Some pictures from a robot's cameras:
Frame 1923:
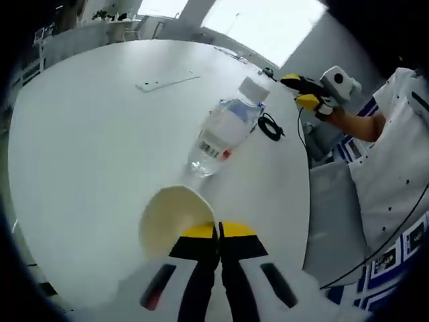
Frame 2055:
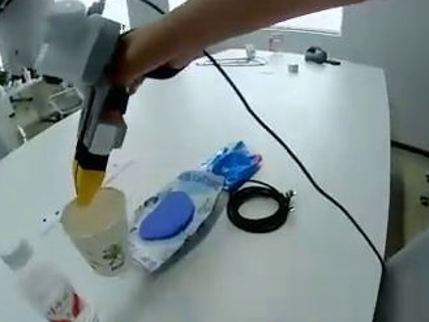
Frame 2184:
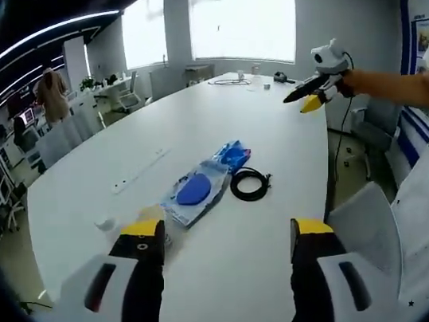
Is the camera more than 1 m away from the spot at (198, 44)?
Yep.
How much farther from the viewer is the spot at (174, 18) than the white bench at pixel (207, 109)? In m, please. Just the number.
1.20
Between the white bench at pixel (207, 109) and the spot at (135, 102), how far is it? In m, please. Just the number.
2.22
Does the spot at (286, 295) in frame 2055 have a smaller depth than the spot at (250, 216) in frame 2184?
Yep.
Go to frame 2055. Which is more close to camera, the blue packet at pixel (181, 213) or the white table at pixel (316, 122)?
blue packet
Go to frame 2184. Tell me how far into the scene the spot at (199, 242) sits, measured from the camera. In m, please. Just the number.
0.35
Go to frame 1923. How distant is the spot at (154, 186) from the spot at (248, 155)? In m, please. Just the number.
0.23
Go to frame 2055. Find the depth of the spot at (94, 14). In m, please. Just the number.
0.21
